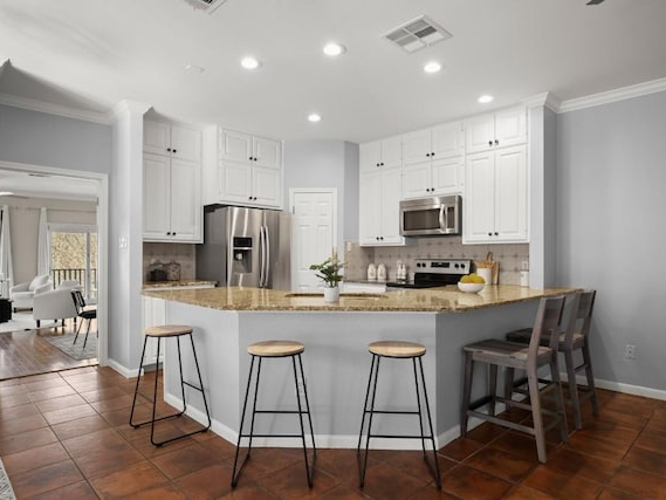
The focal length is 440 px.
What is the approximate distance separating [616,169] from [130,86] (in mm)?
4300

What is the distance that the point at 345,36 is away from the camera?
9.72ft

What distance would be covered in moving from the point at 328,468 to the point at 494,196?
3142mm

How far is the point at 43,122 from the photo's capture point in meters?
4.20

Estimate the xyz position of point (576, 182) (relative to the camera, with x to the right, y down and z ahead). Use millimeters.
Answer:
(2252, -628, 4143)

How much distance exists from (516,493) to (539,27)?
2737 mm

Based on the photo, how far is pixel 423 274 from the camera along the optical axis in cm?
527

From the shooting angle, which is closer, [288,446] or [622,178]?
[288,446]

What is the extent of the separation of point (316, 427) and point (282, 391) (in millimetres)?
306

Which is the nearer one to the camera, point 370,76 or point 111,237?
point 370,76

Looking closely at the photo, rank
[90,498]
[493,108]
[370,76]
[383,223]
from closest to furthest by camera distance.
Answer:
[90,498], [370,76], [493,108], [383,223]

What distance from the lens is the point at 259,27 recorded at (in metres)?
2.85

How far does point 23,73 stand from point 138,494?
332 centimetres

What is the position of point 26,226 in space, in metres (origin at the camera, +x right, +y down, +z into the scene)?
(-6.77, -0.52, 9.59)

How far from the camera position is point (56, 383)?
158 inches

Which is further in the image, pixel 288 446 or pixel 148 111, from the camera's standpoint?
pixel 148 111

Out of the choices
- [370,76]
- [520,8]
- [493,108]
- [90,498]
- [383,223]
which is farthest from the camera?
[383,223]

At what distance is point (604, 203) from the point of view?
157 inches

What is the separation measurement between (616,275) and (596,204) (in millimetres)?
655

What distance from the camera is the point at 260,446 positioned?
2707 mm

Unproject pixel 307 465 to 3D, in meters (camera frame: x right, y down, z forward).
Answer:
(-0.13, 1.10, 2.26)

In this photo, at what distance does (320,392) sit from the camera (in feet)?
9.02

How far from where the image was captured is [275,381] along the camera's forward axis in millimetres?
2740
